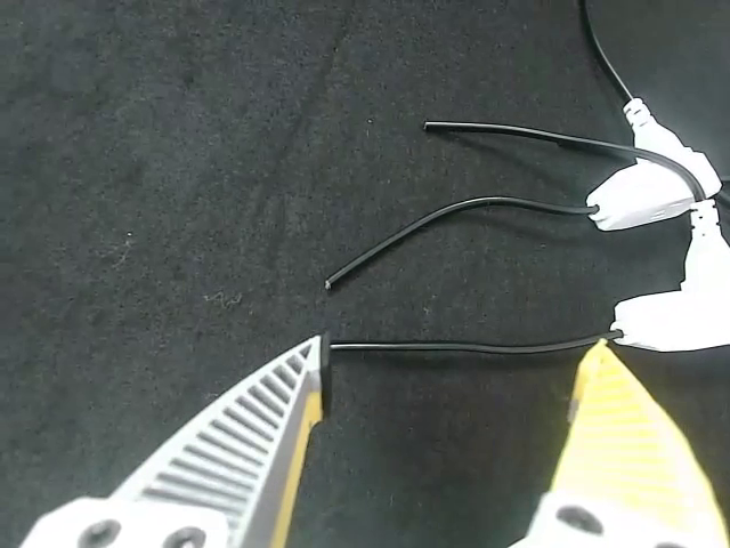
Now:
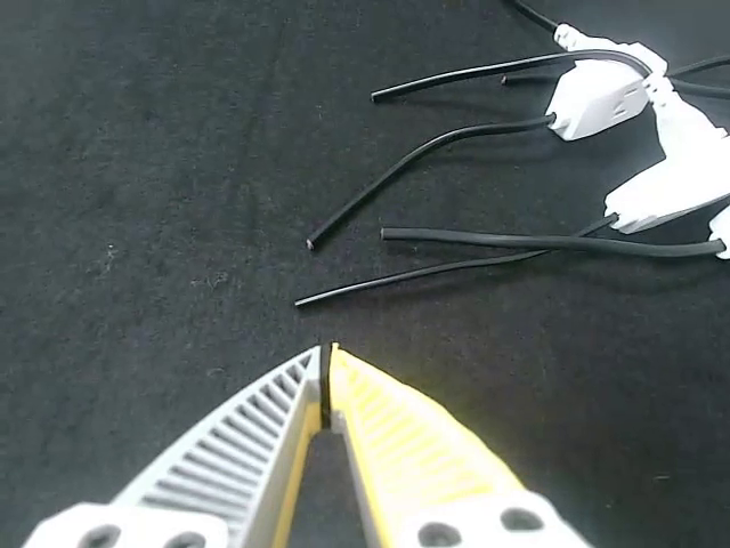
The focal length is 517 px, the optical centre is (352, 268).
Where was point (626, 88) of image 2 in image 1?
[674, 202]
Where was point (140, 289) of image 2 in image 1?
[153, 290]
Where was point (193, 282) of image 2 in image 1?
[206, 296]
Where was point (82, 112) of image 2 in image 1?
[119, 59]
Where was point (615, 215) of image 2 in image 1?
[620, 332]
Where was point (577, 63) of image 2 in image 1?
[638, 161]
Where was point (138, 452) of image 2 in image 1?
[128, 459]
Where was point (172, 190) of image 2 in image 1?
[202, 183]
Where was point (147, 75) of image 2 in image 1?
[197, 30]
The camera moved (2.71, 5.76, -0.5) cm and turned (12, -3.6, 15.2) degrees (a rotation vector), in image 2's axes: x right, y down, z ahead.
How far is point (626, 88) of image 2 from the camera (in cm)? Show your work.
Match in image 1: (674, 202)
Lens distortion: small
Corrected for the turn = (674, 202) rotated by (-12, 3.6, -15.2) degrees = (698, 221)
Shift in y = 221 - 88 = 133 px
Pixels from centre = 221 - 268 = -47 px
Depth = (focal length * move down - pixels from centre * move ahead) / shift = (517 * 5.76 - (-47) * (-0.5)) / 133 = (2977.92 - 23.5) / 133 = 2954.42 / 133 = 22.2 cm
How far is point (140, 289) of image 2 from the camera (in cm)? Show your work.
Match in image 1: (153, 290)
Lens distortion: small
Corrected for the turn = (153, 290) rotated by (-12, 3.6, -15.2) degrees = (209, 447)
Shift in y = 447 - 289 = 158 px
Pixels from centre = 447 - 268 = 179 px
Depth = (focal length * move down - pixels from centre * move ahead) / shift = (517 * 5.76 - 179 * (-0.5)) / 158 = (2977.92 - (-89.5)) / 158 = 3067.42 / 158 = 19.4 cm
